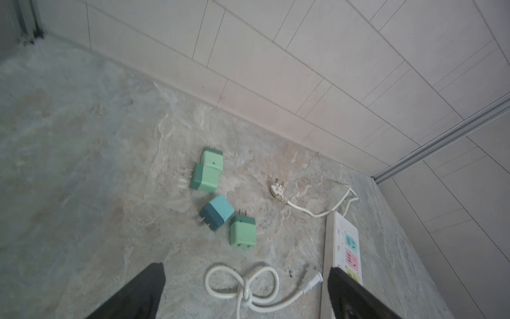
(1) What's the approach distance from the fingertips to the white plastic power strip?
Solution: around 18 cm
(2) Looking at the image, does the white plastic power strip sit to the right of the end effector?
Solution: yes
